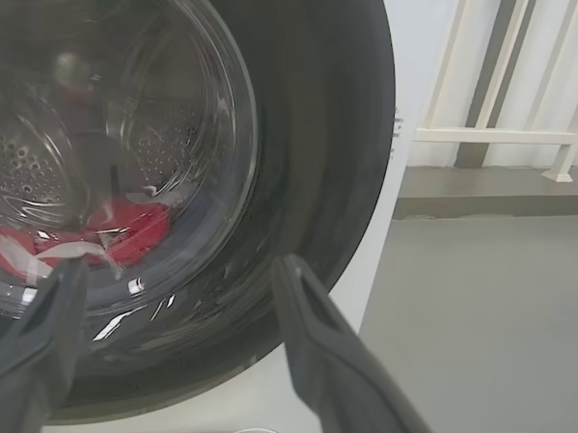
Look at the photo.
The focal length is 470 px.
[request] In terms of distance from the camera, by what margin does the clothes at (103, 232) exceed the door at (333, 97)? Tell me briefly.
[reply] Approximately 10.1 cm.
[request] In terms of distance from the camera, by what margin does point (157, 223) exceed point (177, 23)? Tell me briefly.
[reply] Approximately 10.3 cm.
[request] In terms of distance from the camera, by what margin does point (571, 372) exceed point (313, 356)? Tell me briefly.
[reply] Approximately 91.4 cm.
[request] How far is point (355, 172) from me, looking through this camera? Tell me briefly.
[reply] Its depth is about 37.5 cm.
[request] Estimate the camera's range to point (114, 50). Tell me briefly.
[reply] It's roughly 36.4 cm from the lens.
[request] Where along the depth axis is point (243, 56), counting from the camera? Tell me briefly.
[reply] 33.4 cm from the camera.
